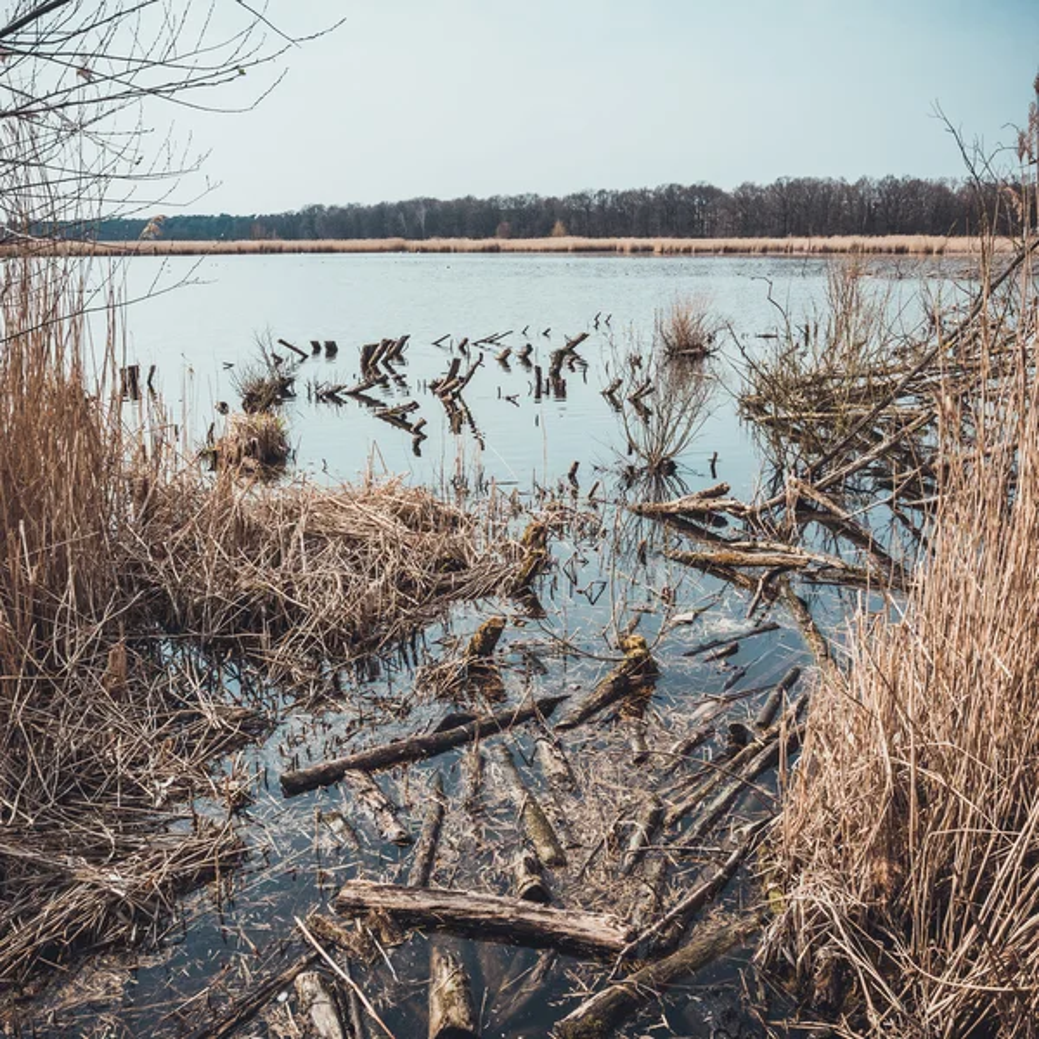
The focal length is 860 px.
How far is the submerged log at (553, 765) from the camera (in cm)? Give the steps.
Opposite edges: (542, 734), (564, 789)
Physical size: about 27.3 cm
Size in pixels = sqrt((564 - 542)^2 + (789 - 734)^2) = 59 px
Depth = focal length * physical size / size in pixels = 860 * 27.3 / 59 = 397.9 cm
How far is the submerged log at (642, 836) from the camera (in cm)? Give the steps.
Opposite edges: (660, 800), (622, 876)
Physical size: about 33.7 cm
Size in pixels = sqrt((660 - 622)^2 + (876 - 800)^2) = 85 px
Depth = focal length * physical size / size in pixels = 860 * 33.7 / 85 = 341.0 cm
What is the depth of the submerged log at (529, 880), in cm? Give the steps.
Opposite edges: (525, 849), (544, 904)
Physical size: about 20.5 cm
Size in pixels = sqrt((544 - 525)^2 + (904 - 849)^2) = 58 px
Depth = focal length * physical size / size in pixels = 860 * 20.5 / 58 = 304.0 cm
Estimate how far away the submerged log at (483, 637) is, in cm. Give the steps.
Opposite edges: (496, 615), (475, 659)
Physical size: about 29.1 cm
Size in pixels = sqrt((496 - 475)^2 + (659 - 615)^2) = 49 px
Depth = focal length * physical size / size in pixels = 860 * 29.1 / 49 = 510.7 cm
